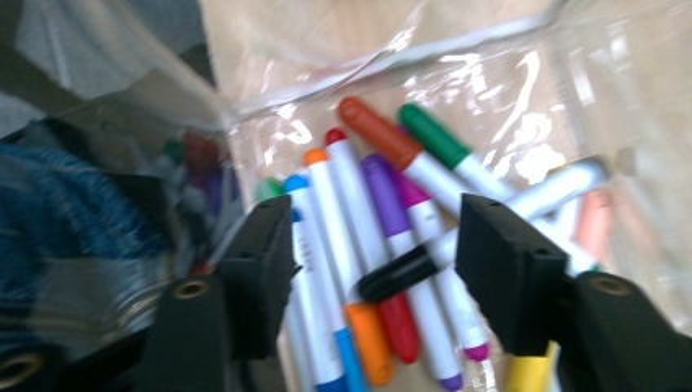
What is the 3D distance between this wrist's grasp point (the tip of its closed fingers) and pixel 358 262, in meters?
0.09

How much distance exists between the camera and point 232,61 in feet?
0.73

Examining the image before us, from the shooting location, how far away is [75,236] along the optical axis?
0.793 ft

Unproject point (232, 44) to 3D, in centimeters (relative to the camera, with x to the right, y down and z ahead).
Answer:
(-7.1, -9.5, 22.3)

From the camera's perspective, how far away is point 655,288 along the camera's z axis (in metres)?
0.20

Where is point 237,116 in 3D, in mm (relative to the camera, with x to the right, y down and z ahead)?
(-66, -48, 217)

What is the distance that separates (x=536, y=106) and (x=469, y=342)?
140mm

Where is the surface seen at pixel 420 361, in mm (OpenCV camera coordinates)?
(42, 94, 200)

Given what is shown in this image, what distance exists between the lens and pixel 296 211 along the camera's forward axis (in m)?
0.20

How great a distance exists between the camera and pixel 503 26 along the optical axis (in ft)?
0.69

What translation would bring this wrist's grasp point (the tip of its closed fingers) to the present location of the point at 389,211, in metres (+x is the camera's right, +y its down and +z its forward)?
(0.015, 0.002, 0.081)

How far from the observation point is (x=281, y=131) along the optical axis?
21.6cm

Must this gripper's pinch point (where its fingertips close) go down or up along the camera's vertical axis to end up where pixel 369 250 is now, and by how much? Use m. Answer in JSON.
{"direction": "down", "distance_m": 0.023}

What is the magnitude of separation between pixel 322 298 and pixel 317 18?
0.17 m

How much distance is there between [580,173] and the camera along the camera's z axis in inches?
7.78

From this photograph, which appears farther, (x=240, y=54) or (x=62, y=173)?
(x=62, y=173)

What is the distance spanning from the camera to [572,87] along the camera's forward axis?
210 mm

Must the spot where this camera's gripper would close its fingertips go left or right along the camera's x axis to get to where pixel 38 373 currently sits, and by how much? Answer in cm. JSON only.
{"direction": "left", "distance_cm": 5.5}

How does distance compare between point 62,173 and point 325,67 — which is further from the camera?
point 62,173

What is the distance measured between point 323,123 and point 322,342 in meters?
0.13

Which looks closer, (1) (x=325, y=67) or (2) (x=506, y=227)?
(2) (x=506, y=227)

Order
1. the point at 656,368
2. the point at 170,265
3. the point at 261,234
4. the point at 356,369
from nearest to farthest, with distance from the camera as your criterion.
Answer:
the point at 656,368 < the point at 261,234 < the point at 356,369 < the point at 170,265

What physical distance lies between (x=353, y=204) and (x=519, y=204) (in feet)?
0.29

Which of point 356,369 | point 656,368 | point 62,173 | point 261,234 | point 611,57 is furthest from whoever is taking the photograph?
point 62,173

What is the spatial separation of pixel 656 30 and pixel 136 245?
36.2cm

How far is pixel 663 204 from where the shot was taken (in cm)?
20.2

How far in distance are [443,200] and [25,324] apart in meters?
0.23
